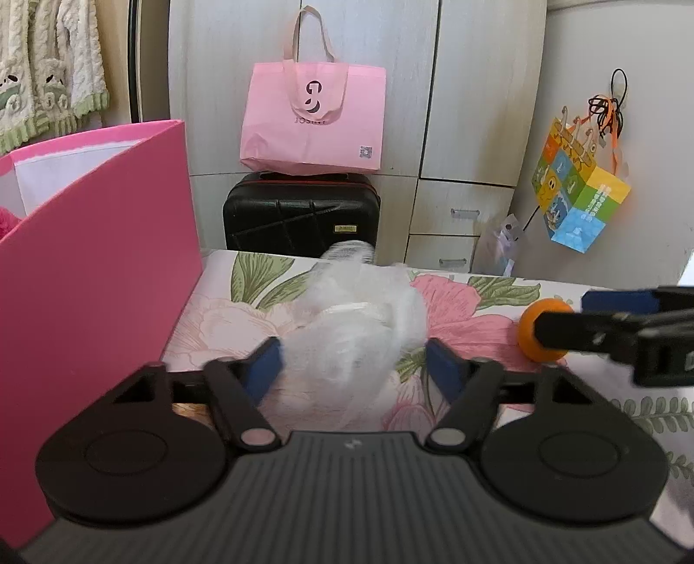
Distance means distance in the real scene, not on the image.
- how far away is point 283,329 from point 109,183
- approximately 12.4 centimetres
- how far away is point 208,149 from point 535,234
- approximately 95.3 centimetres
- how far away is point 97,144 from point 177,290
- approximately 12.1 centimetres
